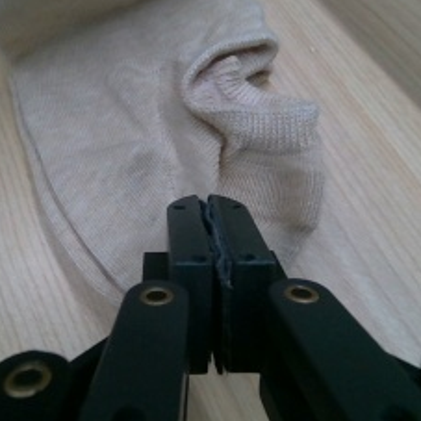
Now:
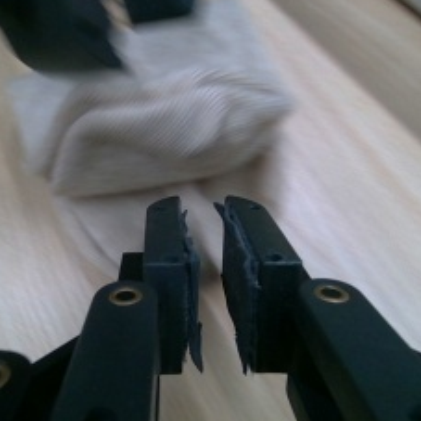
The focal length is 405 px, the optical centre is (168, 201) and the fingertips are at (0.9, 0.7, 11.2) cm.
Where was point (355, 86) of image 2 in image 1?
[363, 55]
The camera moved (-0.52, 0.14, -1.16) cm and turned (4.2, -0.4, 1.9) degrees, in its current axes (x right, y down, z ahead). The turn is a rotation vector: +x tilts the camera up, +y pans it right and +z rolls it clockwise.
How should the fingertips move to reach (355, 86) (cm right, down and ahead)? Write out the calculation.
In image 1: (363, 55)
Lens distortion: small
With the camera's turn undone = (363, 55) rotated by (-4.2, 0.4, -1.9) degrees = (357, 81)
Shift in y = 81 - 86 = -5 px, too small to triangulate
Estimated depth ≈ 15.8 cm
Right of the camera ≈ 7.4 cm
Down from the camera ≈ -4.6 cm
Offset = (right, down, depth) - fingertips = (7.4, -4.6, 15.8) - (0.9, 0.7, 11.2) = (6.5, -5.3, 4.6) cm
Is that point where the fingertips would close? no
